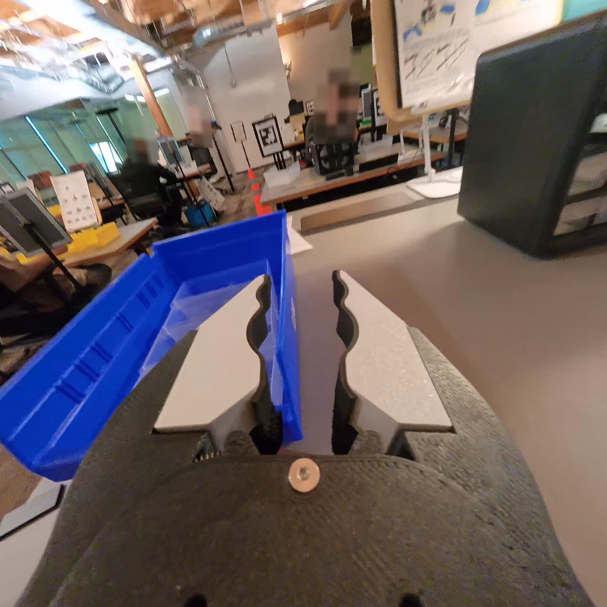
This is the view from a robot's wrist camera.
true distance the poster seen at (433, 49) to point (538, 293) (cm): 53.8
camera-to-point (457, 456) distance (cm): 5.7
the poster seen at (433, 49) range from camera (cm): 49.9
estimated 3D distance, point (43, 76) to point (391, 289) (cm): 798.3
